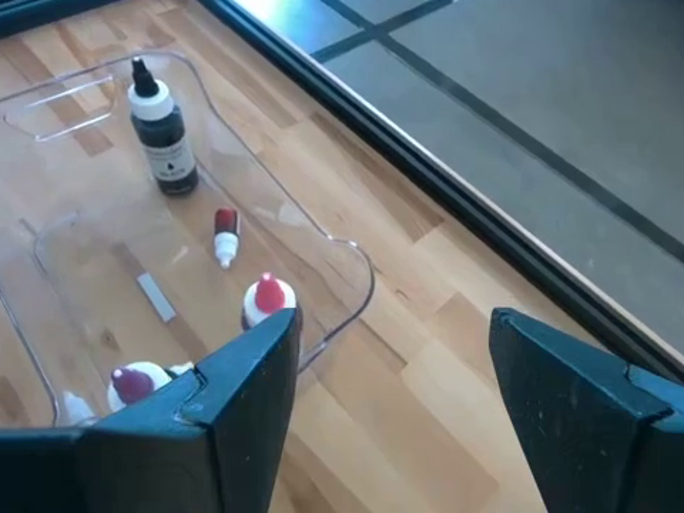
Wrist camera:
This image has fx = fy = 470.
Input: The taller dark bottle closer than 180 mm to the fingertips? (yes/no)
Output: No
